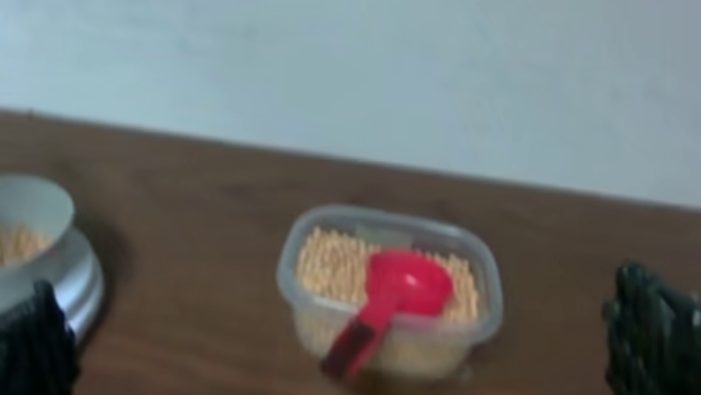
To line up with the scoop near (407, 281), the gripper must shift right.
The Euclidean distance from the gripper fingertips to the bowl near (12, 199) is 41 cm.
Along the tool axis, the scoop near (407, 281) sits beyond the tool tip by 24 cm.
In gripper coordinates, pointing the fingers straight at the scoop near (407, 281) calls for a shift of 6 cm to the right and 19 cm down.
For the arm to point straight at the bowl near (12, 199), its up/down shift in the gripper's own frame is 15 cm down.
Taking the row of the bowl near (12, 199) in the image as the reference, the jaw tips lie below it.
